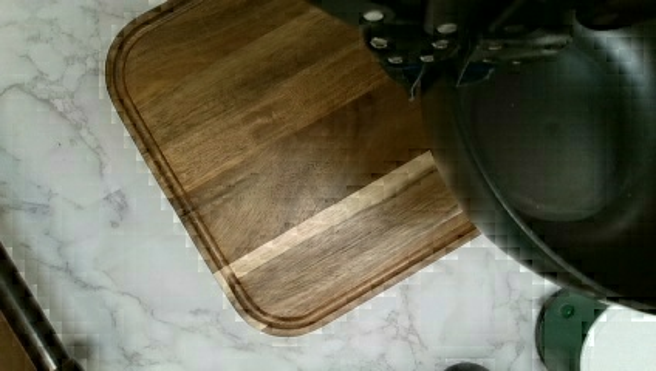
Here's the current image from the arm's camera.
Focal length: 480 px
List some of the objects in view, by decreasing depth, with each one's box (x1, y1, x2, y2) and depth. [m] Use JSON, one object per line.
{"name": "wooden cutting board", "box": [107, 0, 478, 335], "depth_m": 0.424}
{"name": "green round object", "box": [535, 289, 608, 371], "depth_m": 0.411}

